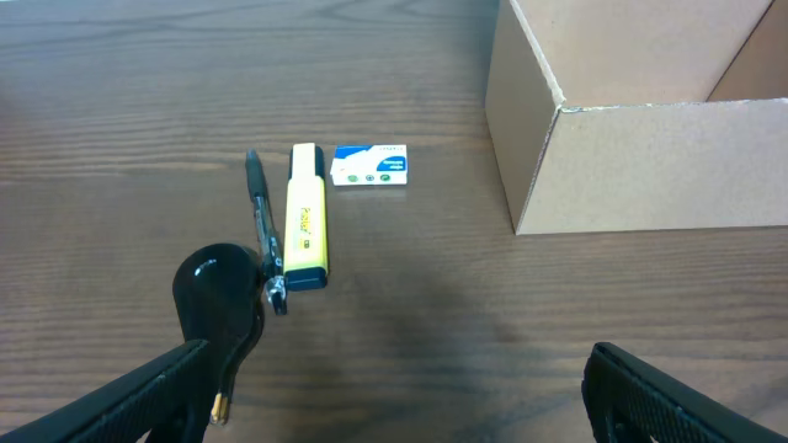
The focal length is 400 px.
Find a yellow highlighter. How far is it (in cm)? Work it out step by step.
Pixel: (304, 222)
Edges: (286, 216), (325, 216)
Size in pixels = 325 - 286 = 39 px
Real size ~ 2.5 cm
Depth = focal length * real size / size in pixels = 400 * 2.5 / 39 = 25.6 cm
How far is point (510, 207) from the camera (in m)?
0.269
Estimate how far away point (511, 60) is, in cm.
24.6
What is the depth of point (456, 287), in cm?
23.6
